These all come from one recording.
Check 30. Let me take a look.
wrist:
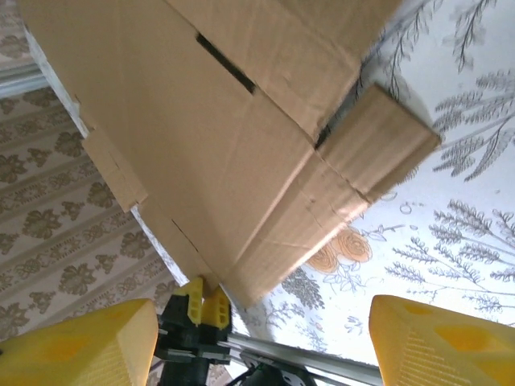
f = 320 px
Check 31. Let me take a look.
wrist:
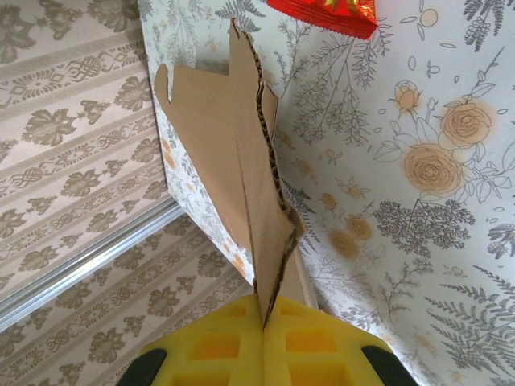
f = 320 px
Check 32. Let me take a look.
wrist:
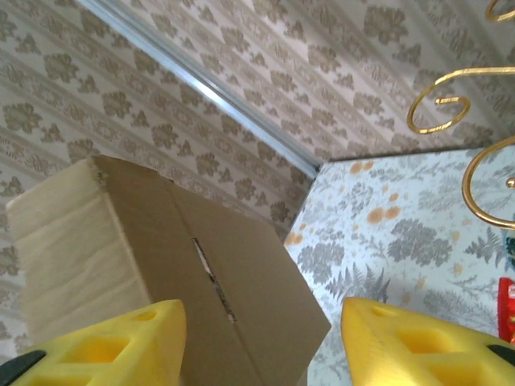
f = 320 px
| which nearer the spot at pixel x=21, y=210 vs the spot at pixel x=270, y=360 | the spot at pixel x=21, y=210 |
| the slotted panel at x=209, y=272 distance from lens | 18.9 cm |
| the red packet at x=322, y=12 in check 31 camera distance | 19.9 cm |
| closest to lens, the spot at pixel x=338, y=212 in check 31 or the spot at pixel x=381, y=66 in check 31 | the spot at pixel x=381, y=66 in check 31 |
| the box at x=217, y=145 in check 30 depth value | 24.9 cm |
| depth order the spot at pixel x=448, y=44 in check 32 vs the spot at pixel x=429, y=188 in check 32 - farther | the spot at pixel x=429, y=188 in check 32 |
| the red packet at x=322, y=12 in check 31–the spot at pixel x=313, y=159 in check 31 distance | 13.7 cm |
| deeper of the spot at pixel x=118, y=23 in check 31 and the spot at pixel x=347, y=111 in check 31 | the spot at pixel x=118, y=23 in check 31 |
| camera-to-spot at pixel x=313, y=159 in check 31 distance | 30.7 cm |
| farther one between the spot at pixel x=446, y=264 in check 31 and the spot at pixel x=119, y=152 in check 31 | the spot at pixel x=119, y=152 in check 31 |
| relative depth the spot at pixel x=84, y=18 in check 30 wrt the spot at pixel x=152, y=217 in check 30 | -15.9 cm |
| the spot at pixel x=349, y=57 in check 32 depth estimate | 54.4 cm |
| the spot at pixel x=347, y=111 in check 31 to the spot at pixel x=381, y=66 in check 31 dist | 4.6 cm |
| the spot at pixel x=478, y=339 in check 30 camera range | 6.9 cm |
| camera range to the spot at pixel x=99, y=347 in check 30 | 6.4 cm |
